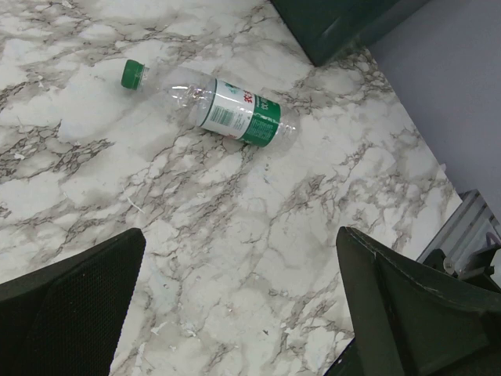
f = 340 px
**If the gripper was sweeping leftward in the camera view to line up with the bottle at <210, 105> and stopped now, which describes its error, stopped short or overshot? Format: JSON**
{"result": "stopped short"}

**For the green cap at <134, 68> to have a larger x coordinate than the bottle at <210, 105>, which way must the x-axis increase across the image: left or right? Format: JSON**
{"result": "left"}

